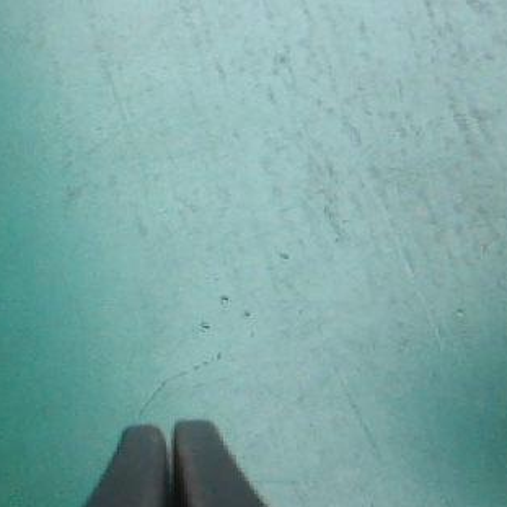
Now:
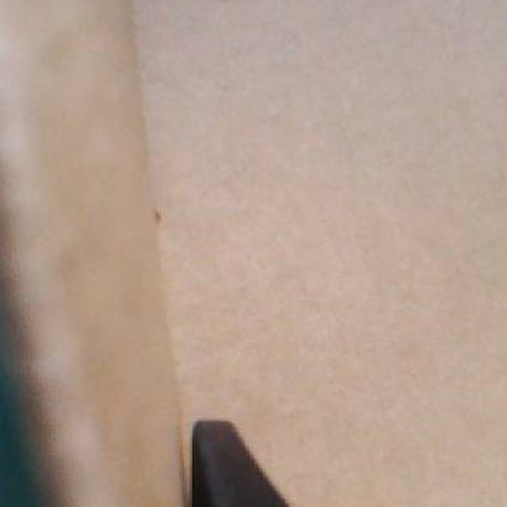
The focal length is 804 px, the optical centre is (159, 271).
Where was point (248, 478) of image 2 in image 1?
on the gripper
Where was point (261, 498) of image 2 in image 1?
on the gripper
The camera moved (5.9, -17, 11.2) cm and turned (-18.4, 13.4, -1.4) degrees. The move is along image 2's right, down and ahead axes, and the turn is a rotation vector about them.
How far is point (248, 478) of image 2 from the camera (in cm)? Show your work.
Same point in image 1: it moves with the camera, so can't triangulate
Depth ≈ 9.7 cm
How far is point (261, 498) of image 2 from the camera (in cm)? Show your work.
Same point in image 1: it moves with the camera, so can't triangulate
Depth ≈ 9.2 cm
